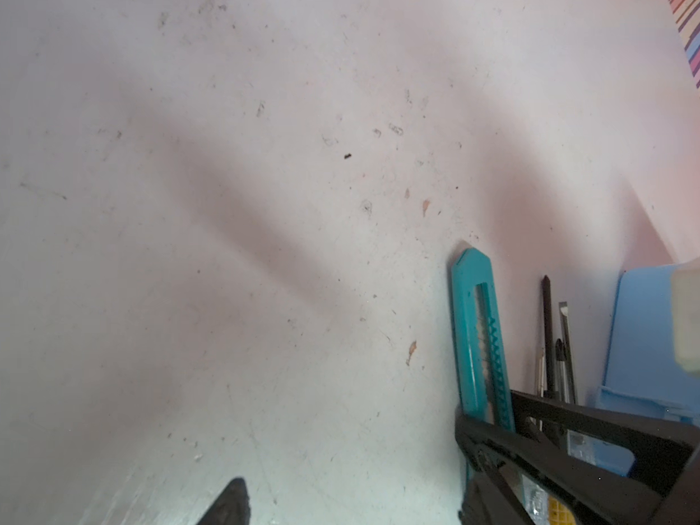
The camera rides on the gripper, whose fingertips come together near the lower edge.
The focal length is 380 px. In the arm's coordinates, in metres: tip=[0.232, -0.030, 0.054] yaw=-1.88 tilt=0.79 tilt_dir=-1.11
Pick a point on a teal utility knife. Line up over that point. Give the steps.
Teal utility knife: pixel (480, 329)
Where the gripper would land: (271, 447)
Gap right in the image ≈ 0.108 m
Gap up in the image ≈ 0.034 m
Image right, in the arm's axes = (cos(yaw), sin(yaw)) = (cos(-1.88), sin(-1.88)) = (-0.304, -0.953)
Image up, in the arm's axes = (-sin(yaw), cos(yaw)) = (0.953, -0.304)
Move = gap right · image right + gap up · image up = 0.108 · (-0.304, -0.953) + 0.034 · (0.953, -0.304) = (0.000, -0.113) m
New position = tip + move = (0.232, -0.030) + (0.000, -0.113) = (0.232, -0.143) m
Length of the move = √(0.000² + (-0.113)²) = 0.113 m
Lined up before the move (within 0.02 m)? 0.113 ≥ 0.02, so no
